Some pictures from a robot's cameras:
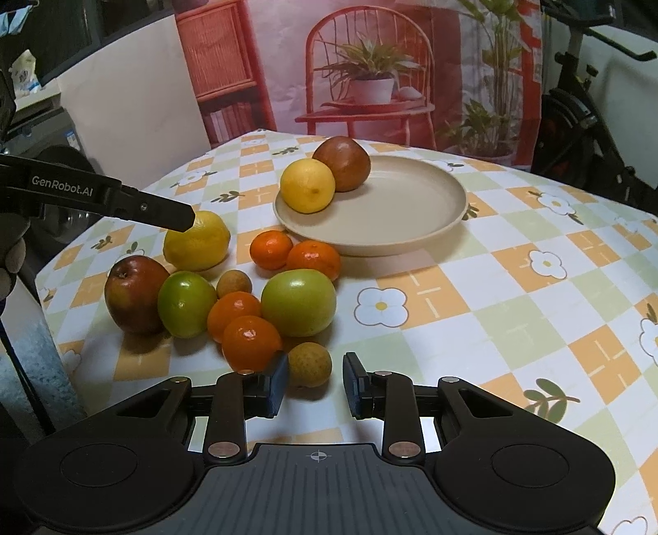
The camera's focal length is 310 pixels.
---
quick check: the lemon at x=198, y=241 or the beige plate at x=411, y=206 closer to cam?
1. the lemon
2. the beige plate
1.
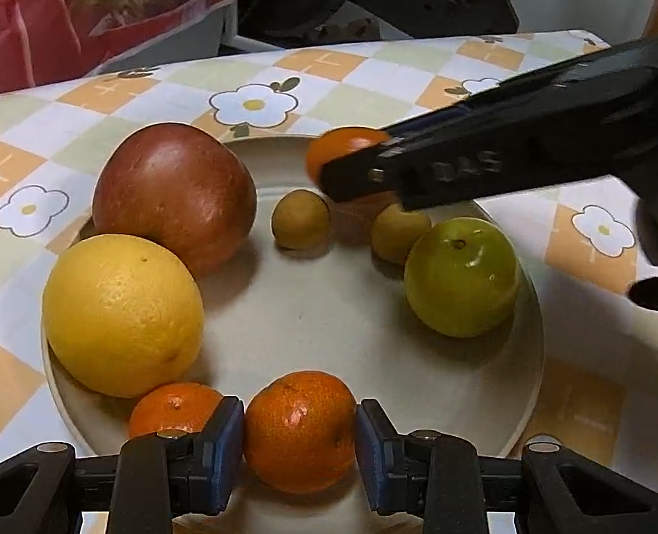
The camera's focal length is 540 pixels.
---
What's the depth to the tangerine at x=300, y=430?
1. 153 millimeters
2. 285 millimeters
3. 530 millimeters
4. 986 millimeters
1.
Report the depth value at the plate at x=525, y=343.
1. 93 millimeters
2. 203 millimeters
2.
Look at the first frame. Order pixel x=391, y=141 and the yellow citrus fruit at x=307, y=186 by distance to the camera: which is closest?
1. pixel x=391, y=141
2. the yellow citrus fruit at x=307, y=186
2.
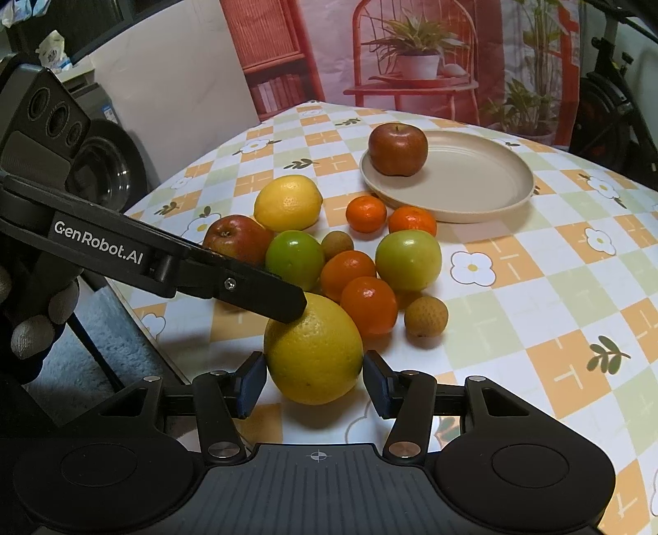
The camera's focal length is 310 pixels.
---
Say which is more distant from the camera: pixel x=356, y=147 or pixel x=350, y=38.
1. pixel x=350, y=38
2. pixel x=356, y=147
1.
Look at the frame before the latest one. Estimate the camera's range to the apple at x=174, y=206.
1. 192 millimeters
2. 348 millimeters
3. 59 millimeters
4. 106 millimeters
1.
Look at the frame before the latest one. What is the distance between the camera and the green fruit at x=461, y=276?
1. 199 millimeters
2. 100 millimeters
1.
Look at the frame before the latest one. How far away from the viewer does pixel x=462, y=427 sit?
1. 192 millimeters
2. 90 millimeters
1.
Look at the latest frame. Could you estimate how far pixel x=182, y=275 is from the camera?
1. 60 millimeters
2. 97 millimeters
2.
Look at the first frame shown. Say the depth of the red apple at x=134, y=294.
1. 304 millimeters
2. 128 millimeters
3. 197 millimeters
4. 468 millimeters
3.
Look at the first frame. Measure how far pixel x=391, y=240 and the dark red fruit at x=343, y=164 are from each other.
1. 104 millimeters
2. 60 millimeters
1.
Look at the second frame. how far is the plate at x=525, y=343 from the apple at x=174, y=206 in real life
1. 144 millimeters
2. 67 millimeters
1.
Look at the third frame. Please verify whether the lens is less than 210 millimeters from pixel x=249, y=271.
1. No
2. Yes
2.
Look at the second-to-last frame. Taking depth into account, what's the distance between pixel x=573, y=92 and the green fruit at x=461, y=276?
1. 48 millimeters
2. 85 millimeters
2.
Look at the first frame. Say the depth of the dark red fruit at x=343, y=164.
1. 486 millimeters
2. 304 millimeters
2.
